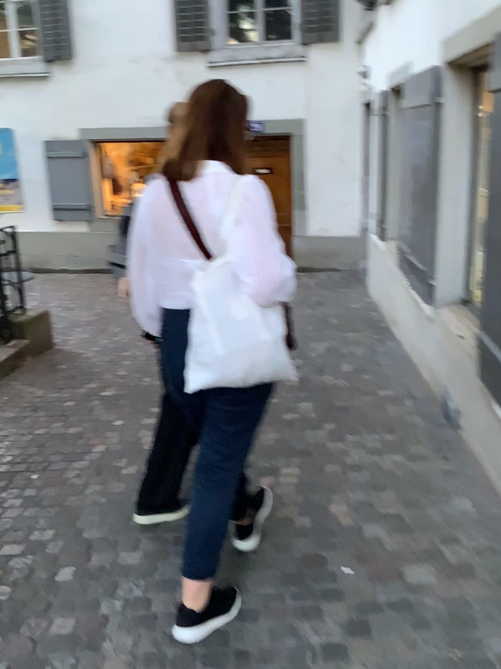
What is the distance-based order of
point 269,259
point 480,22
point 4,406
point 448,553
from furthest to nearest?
point 4,406 → point 480,22 → point 448,553 → point 269,259

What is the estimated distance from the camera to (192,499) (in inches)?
84.2

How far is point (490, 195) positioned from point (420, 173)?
1.77 meters

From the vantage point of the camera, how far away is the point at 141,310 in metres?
2.11

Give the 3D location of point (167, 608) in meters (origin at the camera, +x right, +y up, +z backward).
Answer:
(-0.28, -0.93, -2.37)

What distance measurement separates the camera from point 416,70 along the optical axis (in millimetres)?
4407

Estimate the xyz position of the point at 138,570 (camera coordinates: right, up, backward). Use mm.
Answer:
(-418, -878, -2602)

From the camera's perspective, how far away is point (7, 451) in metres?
3.85

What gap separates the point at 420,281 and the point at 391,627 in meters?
2.87

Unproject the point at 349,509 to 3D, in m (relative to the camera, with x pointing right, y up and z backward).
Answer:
(0.42, -0.74, -2.91)

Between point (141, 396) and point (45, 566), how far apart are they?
2027mm

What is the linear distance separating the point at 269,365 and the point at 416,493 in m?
1.49

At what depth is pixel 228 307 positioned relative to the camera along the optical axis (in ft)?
5.87

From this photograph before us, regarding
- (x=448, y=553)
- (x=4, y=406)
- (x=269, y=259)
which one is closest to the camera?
(x=269, y=259)

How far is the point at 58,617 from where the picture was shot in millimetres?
2341

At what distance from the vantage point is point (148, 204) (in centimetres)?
200

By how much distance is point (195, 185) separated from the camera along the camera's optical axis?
1872mm

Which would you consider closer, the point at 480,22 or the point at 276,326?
the point at 276,326

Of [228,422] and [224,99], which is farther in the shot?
[228,422]

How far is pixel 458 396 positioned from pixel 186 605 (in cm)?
206

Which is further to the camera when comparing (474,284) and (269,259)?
(474,284)

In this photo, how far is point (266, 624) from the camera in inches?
87.7

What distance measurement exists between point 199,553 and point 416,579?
786 mm
